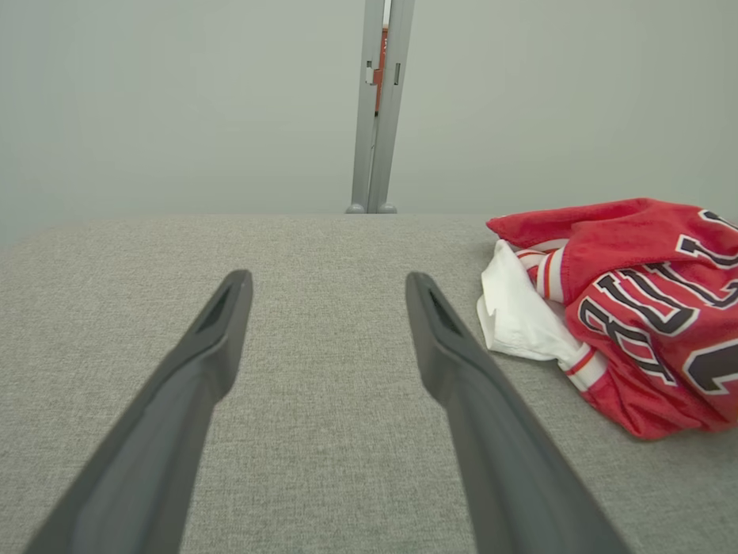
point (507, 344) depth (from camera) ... 27 cm
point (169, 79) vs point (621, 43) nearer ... point (169, 79)
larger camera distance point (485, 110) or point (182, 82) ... point (485, 110)
